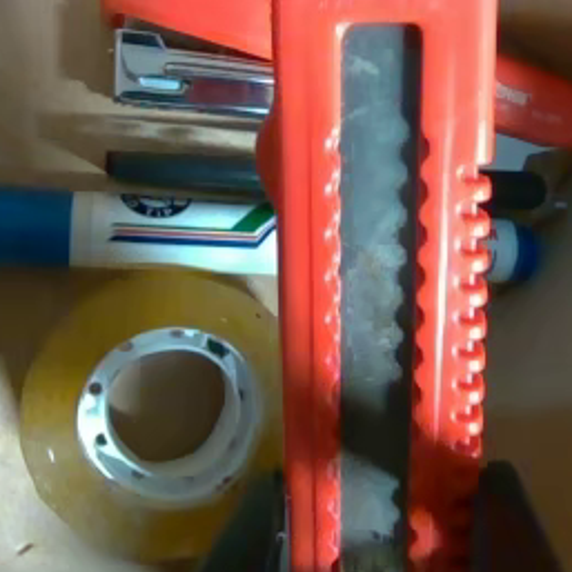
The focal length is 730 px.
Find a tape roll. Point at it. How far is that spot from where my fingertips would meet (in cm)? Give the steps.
Where the fingertips would meet: at (351, 509), depth ≈ 9.5 cm
Tape roll: at (172, 330), depth ≈ 13.9 cm
Ahead = object depth - fingertip depth = 13.9 - 9.5 = 4.4 cm
Right of the fingertips ≈ -3.5 cm
Down from the fingertips ≈ -1.9 cm
Straight-line distance = sqrt(ahead^2 + right^2 + down^2) = sqrt(4.4^2 + (-3.5)^2 + (-1.9)^2) = 5.9 cm
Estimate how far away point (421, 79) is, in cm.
7.2
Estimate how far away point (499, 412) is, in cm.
15.8
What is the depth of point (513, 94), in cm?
15.3
